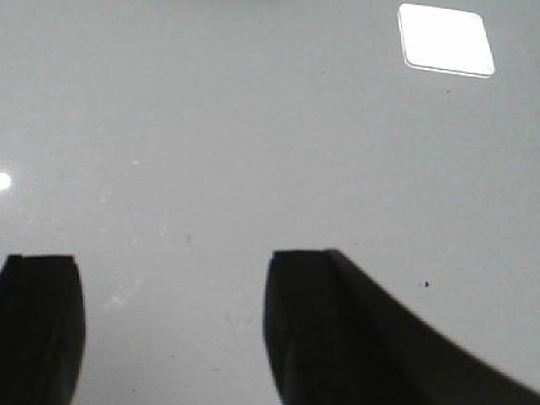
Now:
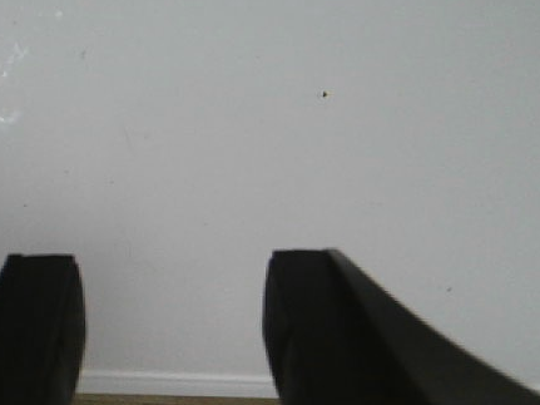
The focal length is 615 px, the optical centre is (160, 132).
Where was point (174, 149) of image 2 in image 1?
hidden
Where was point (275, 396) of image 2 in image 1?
out of view
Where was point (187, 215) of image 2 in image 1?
out of view
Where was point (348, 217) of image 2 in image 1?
out of view
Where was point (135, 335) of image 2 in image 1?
out of view
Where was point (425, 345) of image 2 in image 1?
on the gripper
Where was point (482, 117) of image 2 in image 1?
out of view
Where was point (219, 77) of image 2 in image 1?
hidden
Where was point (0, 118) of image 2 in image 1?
[114, 296]
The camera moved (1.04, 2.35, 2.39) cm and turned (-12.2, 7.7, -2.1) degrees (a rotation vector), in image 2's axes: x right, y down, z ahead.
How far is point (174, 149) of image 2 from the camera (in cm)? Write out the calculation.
Same point in image 1: hidden, so can't triangulate
Depth ~ 34.9 cm
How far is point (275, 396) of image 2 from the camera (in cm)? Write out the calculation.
Same point in image 1: out of view, so can't triangulate
Depth ~ 30.3 cm
